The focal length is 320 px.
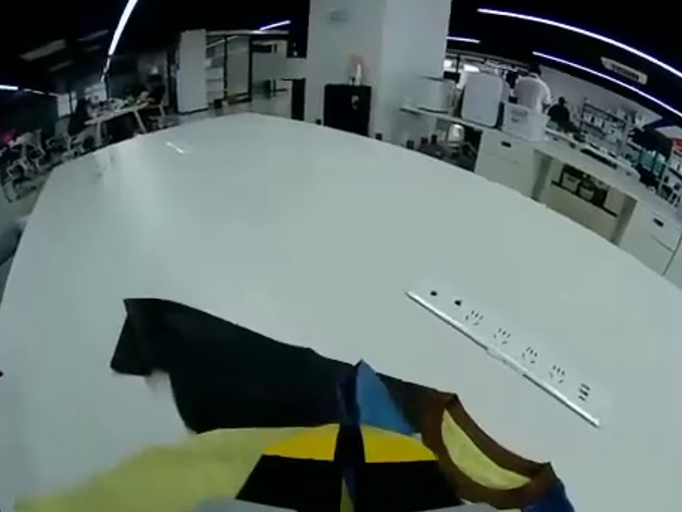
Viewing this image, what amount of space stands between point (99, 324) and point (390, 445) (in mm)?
388

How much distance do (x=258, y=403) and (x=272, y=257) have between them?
0.237 m

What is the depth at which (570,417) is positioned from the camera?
0.238 metres

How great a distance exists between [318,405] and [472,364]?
0.170m

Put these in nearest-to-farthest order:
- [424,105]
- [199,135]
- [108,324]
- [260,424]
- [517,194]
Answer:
1. [260,424]
2. [108,324]
3. [517,194]
4. [199,135]
5. [424,105]

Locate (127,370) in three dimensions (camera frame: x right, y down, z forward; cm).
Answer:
(-22.6, 11.6, 26.0)

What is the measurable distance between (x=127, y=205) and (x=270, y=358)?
56.0 centimetres

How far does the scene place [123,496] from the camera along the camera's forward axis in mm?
152

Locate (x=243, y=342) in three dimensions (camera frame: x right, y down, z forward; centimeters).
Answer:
(-9.9, 8.7, 30.0)

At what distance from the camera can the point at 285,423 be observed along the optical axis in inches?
9.28

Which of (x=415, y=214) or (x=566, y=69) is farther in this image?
(x=566, y=69)

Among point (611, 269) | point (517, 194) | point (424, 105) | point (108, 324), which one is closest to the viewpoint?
point (108, 324)

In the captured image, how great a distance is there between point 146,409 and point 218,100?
21.336 ft

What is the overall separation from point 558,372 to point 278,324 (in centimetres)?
33.7

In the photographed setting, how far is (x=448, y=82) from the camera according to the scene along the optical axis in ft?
6.776

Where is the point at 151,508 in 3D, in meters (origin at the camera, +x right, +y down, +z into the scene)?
(-0.150, 0.193, 0.152)

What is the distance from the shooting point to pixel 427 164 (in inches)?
35.52

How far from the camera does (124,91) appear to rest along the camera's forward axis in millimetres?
4221

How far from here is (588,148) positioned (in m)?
3.176

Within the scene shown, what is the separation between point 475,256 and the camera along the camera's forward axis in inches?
19.08

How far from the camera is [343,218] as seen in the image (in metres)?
0.560

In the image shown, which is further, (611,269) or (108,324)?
(611,269)

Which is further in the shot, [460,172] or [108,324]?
[460,172]
